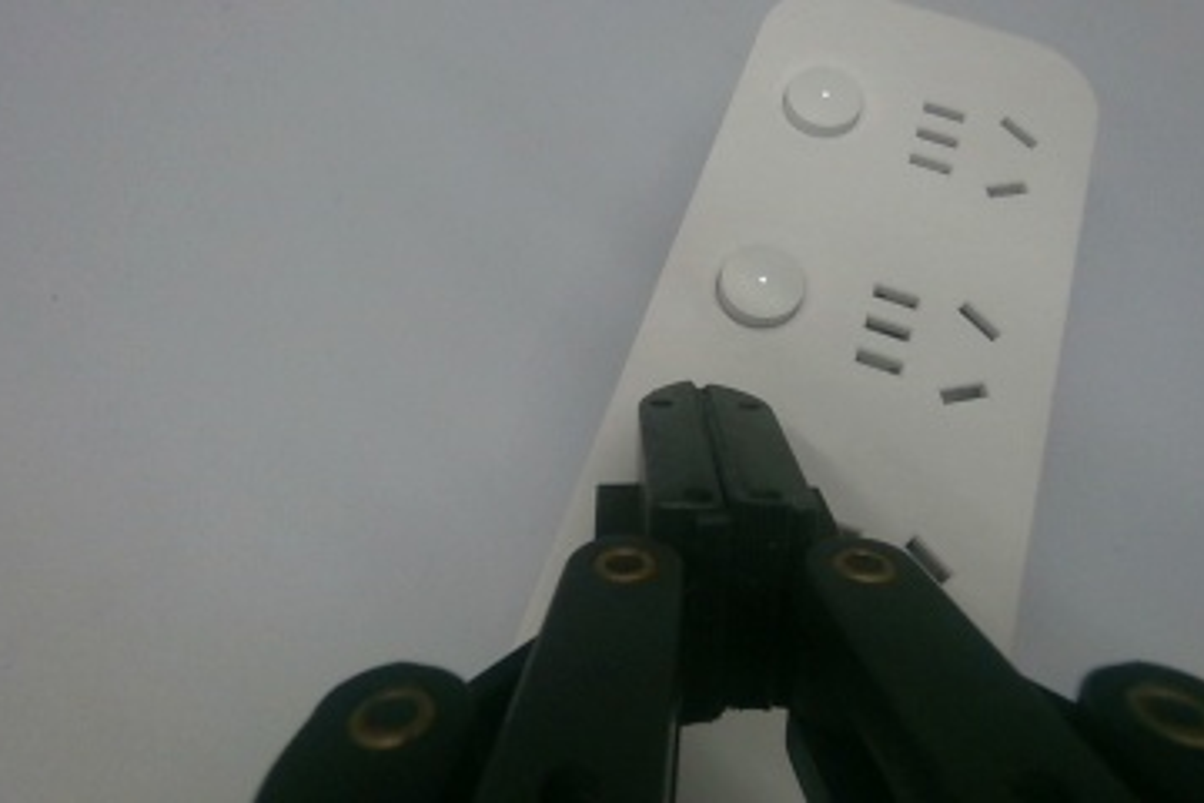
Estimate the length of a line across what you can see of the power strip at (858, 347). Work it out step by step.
Real span ≈ 6.8 cm
Opposite edges: (648, 311), (1053, 382)
Apparent span = √((1053 - 648)² + (382 - 311)²) = 411 px
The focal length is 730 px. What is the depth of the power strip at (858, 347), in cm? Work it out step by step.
Distance from the camera = focal length · real span / apparent span = 730 · 6.8 / 411 = 12.1 cm
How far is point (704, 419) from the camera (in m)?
0.090
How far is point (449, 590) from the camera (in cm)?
13.5
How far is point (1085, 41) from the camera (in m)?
0.190
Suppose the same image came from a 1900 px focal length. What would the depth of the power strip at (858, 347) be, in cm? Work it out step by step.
Distance from the camera = focal length · real span / apparent span = 1900 · 6.8 / 411 = 31.4 cm
